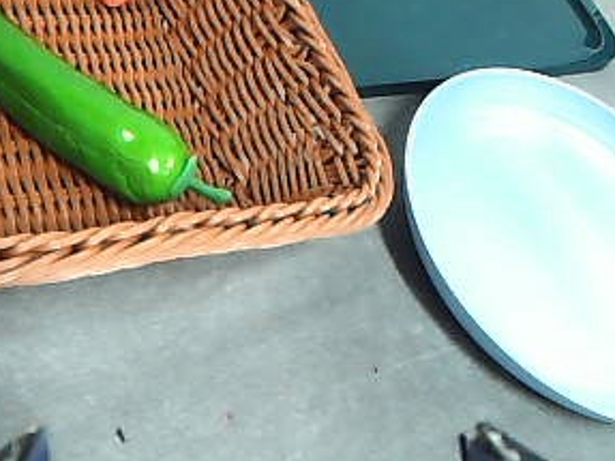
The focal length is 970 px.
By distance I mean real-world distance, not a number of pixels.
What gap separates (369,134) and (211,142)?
0.072m

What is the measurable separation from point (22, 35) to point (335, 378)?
0.177 m

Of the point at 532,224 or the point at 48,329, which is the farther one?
the point at 532,224

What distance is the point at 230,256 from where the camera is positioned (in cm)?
39.5

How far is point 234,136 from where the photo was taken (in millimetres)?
402

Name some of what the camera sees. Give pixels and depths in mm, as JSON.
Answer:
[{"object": "pepper", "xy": [46, 86], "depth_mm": 349}]

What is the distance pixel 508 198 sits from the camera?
493 millimetres

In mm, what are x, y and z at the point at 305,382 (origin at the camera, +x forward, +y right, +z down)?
(378, -1, 60)

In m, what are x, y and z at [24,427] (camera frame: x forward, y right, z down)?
(0.317, -0.094, 0.065)

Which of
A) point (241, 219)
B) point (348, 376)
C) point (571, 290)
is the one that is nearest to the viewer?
point (241, 219)

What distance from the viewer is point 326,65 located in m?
0.386

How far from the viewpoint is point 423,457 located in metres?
0.385

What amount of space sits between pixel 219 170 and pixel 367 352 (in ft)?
0.318

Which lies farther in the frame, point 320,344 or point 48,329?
point 320,344

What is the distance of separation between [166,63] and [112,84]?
0.103 feet

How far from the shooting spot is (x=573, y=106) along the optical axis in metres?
0.538

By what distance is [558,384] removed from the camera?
41.8 centimetres

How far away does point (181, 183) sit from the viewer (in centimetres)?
35.2
